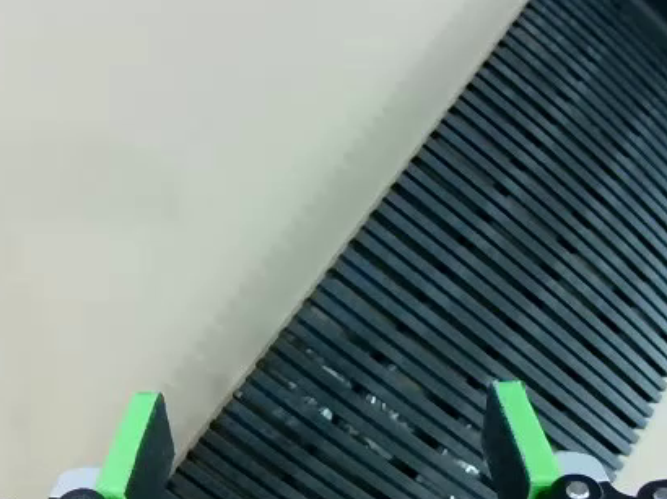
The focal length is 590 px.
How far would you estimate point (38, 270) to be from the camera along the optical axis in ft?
0.785

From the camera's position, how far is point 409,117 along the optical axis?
0.912 feet

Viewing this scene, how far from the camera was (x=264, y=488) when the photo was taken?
0.226 m

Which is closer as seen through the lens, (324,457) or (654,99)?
(324,457)

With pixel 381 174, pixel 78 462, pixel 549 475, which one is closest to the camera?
pixel 549 475

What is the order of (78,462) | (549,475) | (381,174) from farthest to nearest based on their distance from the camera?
1. (381,174)
2. (78,462)
3. (549,475)

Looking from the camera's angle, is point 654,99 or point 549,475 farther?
point 654,99

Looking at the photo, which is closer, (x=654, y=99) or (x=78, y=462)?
(x=78, y=462)

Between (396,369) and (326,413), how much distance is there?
0.034 meters

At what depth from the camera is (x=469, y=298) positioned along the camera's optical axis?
0.824 ft

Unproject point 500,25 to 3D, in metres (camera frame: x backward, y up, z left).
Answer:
(-0.295, 0.122, -0.092)

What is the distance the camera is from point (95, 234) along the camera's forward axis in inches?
9.68

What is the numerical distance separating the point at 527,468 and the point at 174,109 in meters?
0.220

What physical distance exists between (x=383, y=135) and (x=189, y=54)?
0.331 feet

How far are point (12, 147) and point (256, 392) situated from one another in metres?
0.160

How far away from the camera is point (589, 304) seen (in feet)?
0.852

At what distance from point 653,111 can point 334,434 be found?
23.5cm

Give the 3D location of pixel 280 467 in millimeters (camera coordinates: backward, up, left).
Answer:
(-228, -89, 21)

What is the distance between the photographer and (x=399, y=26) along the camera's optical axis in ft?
0.933

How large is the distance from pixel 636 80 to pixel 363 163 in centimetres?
16.0

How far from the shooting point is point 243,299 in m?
0.253

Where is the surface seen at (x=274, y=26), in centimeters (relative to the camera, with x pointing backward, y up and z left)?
(-27.3, 10.9, 2.9)

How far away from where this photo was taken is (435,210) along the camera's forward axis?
9.97 inches
